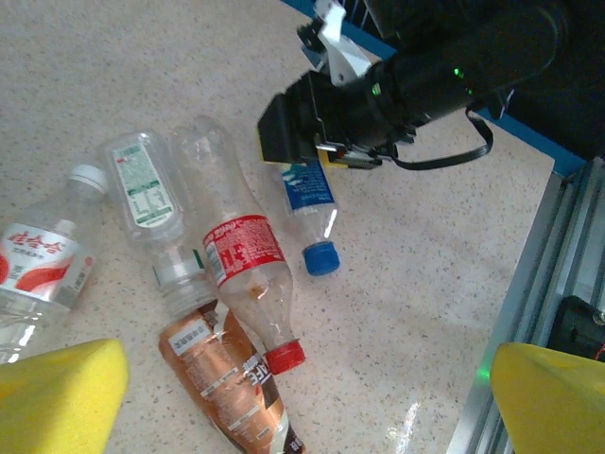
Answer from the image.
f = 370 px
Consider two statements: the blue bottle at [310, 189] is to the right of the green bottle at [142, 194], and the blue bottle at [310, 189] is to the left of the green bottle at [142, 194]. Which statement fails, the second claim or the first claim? the second claim
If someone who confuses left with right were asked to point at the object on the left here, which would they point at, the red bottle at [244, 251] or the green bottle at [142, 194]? the red bottle
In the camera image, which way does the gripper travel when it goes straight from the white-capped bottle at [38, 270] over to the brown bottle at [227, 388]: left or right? right
